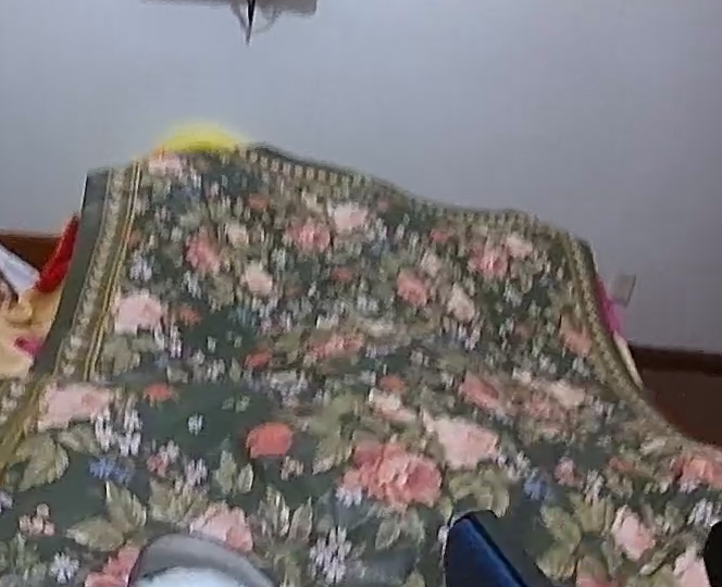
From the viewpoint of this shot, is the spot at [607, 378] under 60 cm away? No.
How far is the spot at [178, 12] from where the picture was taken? 142.9 cm.
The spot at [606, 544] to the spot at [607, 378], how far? 49.8 cm.
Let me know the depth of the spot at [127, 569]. 29.0 cm.
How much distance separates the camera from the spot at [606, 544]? 38.1 cm.
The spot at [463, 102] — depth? 164.8 cm.
